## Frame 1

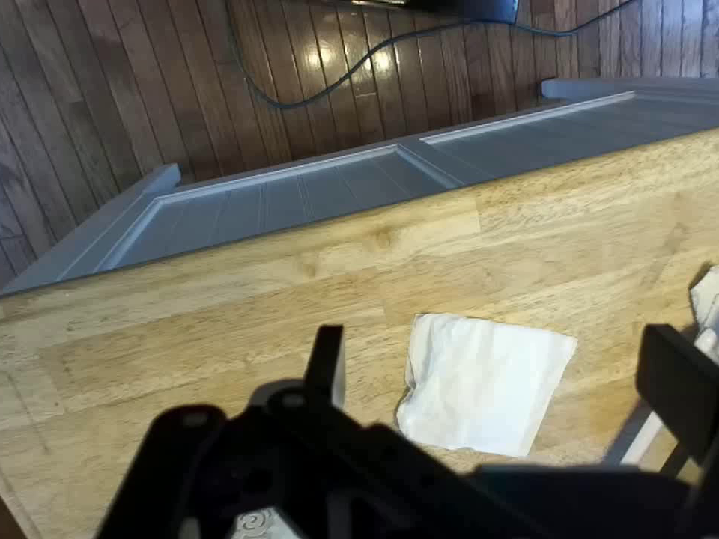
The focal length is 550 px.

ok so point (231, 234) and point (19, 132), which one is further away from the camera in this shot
Point (19, 132)
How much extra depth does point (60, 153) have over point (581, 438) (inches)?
About 26.5 inches
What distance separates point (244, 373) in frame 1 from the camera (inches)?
About 19.6 inches
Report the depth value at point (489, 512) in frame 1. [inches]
About 2.9 inches
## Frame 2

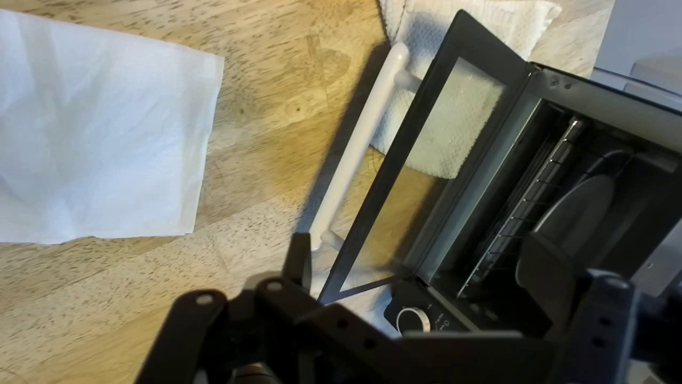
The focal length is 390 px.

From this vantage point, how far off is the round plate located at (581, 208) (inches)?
About 17.6 inches
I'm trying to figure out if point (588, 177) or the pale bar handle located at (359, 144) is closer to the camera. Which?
The pale bar handle located at (359, 144)
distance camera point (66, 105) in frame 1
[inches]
About 47.9 inches
